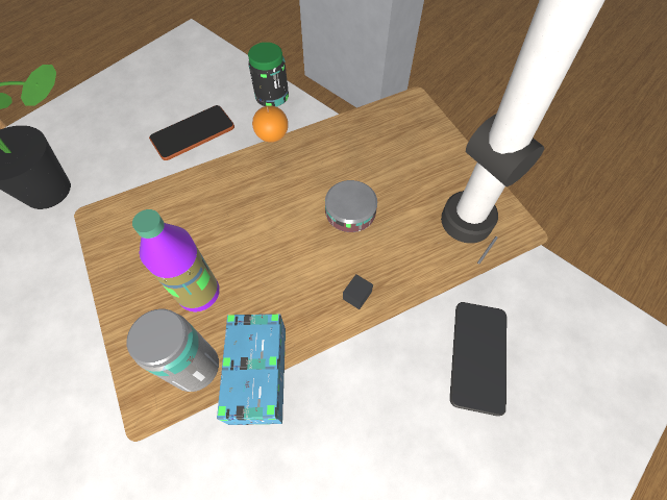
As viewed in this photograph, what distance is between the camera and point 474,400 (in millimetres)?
554

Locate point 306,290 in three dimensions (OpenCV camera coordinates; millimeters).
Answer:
(-40, 61, 637)

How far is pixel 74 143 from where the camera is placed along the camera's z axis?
77.8 cm

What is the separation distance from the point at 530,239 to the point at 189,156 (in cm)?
60.7

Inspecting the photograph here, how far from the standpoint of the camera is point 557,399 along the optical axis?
1.846 ft

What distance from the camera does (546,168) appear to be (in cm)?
189.6

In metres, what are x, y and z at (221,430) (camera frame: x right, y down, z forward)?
(-0.145, 0.235, 0.544)

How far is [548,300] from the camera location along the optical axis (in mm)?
630

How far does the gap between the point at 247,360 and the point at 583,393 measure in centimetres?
44.9

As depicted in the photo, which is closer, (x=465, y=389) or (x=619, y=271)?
(x=465, y=389)

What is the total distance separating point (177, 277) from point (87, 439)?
0.801 ft

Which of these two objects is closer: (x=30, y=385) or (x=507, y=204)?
(x=30, y=385)

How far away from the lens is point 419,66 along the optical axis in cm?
222.2

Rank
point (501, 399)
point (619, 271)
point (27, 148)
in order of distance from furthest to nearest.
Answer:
point (619, 271)
point (27, 148)
point (501, 399)

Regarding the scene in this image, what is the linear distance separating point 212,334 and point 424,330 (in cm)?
30.7

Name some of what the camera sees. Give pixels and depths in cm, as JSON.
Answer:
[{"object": "jar", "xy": [172, 350], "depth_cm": 44.3}, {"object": "phone", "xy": [191, 132], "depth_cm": 77.9}, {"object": "bottle", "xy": [175, 261], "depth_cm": 49.6}, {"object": "block", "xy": [357, 292], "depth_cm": 60.4}]

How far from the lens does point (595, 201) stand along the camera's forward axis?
1809mm

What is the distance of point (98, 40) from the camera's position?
7.628 feet
